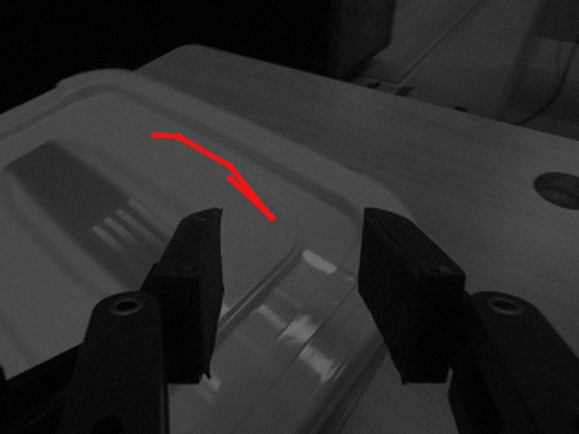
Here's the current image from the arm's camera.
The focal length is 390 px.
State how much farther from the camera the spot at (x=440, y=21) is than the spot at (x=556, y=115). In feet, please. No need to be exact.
2 ft

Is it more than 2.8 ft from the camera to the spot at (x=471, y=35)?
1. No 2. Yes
2

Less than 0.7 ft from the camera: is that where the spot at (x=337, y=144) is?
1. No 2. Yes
1

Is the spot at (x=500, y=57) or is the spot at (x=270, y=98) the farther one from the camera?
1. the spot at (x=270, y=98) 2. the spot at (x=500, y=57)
2

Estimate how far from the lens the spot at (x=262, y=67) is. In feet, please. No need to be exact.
2 ft

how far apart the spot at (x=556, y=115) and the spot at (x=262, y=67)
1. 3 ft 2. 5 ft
2

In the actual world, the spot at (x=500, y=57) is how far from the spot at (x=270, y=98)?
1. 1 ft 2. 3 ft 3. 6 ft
3

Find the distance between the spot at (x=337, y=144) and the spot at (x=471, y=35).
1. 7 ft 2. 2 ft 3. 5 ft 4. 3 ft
1

